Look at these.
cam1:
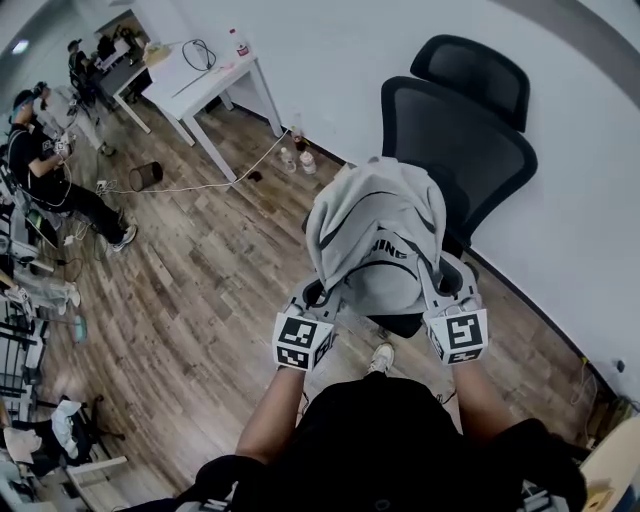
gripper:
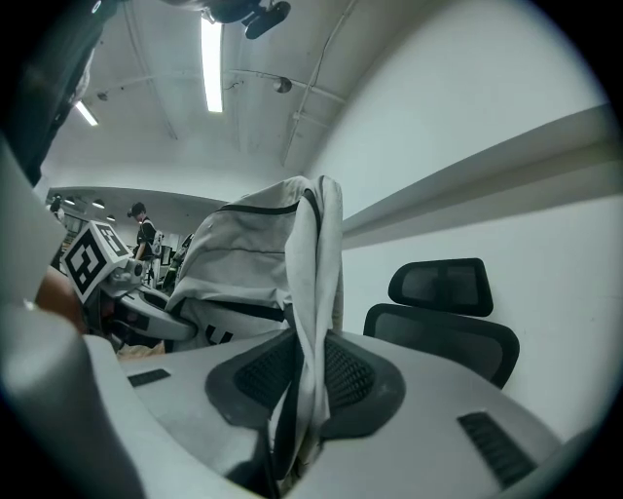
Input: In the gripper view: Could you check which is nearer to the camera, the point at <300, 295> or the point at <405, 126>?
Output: point at <300, 295>
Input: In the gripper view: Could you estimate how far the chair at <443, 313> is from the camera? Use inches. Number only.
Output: 13.4
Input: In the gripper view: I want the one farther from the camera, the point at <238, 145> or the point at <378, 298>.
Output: point at <238, 145>
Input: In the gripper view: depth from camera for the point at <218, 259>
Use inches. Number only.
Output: 6.3
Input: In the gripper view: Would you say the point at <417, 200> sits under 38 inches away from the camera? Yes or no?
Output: yes
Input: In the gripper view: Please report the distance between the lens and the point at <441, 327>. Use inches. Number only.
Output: 12.9
